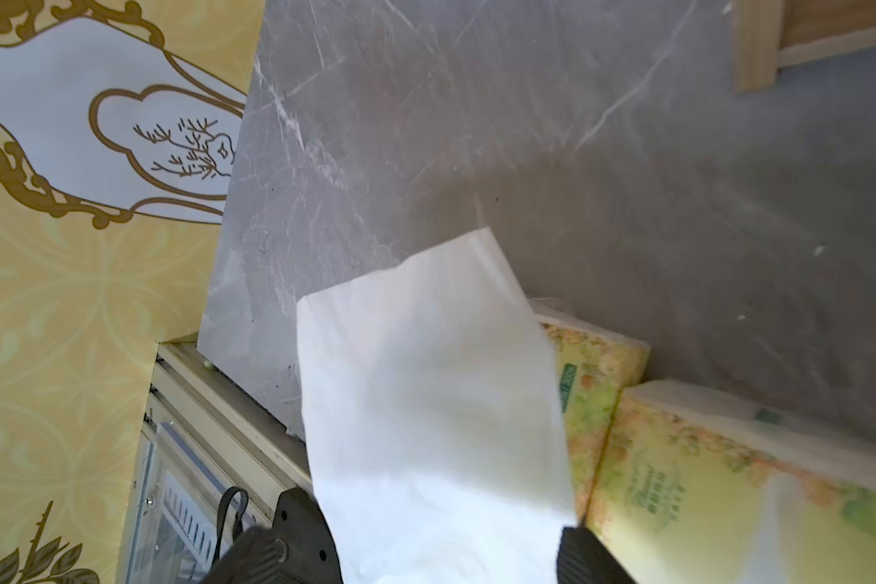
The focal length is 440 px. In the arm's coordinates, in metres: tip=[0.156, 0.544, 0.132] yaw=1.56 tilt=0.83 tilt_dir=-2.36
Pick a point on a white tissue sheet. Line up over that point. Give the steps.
White tissue sheet: pixel (442, 494)
Where the gripper would land: (505, 493)
Offset right in the image: about -0.020 m
Offset up in the image: about -0.003 m
Image right, in the arm's axes = (cos(yaw), sin(yaw)) = (cos(1.56), sin(1.56)) = (0.011, 1.000)
Image up, in the arm's axes = (-sin(yaw), cos(yaw)) = (-1.000, 0.011)
Move = offset right * image right + offset up * image up = -0.020 * (0.011, 1.000) + (-0.003) * (-1.000, 0.011) = (0.003, -0.020) m
Target = tip + move = (0.156, 0.544) + (0.003, -0.020) = (0.159, 0.524) m
Length of the move = sqrt(0.003^2 + (-0.020)^2) = 0.02022 m
Lined up already (within 0.02 m)? 0.02022 >= 0.02, so no
